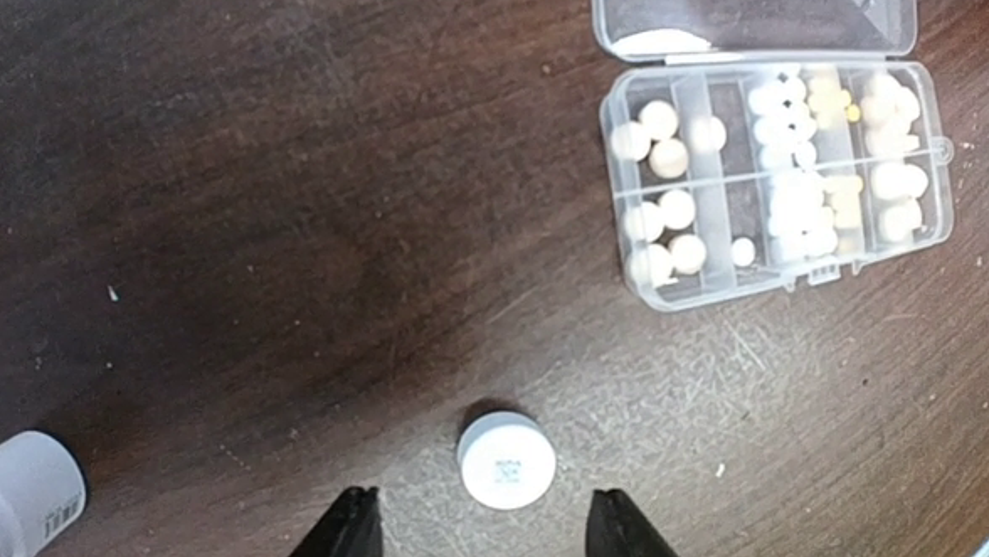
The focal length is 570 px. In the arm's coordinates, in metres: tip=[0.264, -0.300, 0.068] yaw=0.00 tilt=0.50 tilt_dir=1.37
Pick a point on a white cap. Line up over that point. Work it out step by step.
White cap: pixel (507, 458)
Spot straight below the gripper: (462, 432)
Gap right in the picture ≈ 0.012 m
Gap up in the picture ≈ -0.006 m
Picture right, in the arm's axes = (cos(yaw), sin(yaw)) = (cos(0.00), sin(0.00)) = (1.000, 0.000)
Picture up, in the arm's axes = (-sin(yaw), cos(yaw)) = (0.000, 1.000)
Move = gap right × picture right + gap up × picture up = 0.012 × (1.000, 0.000) + (-0.006) × (0.000, 1.000) = (0.012, -0.006) m
Goal = tip + move = (0.264, -0.300) + (0.012, -0.006) = (0.276, -0.306) m
Length of the move = √(0.012² + (-0.006)²) = 0.013 m
Already lined up (within 0.02 m)? 0.013 < 0.02, so yes
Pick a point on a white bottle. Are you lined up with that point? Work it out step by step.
White bottle: pixel (36, 497)
Spot straight below the gripper: (462, 432)
Gap right in the picture ≈ -0.123 m
Gap up in the picture ≈ -0.023 m
Picture right, in the arm's axes = (cos(yaw), sin(yaw)) = (cos(0.00), sin(0.00)) = (1.000, 0.000)
Picture up, in the arm's axes = (-sin(yaw), cos(yaw)) = (0.000, 1.000)
Move = gap right × picture right + gap up × picture up = -0.123 × (1.000, 0.000) + (-0.023) × (0.000, 1.000) = (-0.123, -0.023) m
Goal = tip + move = (0.264, -0.300) + (-0.123, -0.023) = (0.141, -0.323) m
Length of the move = √((-0.123)² + (-0.023)²) = 0.125 m
Lined up (within 0.02 m)? 0.125 ≥ 0.02, so no
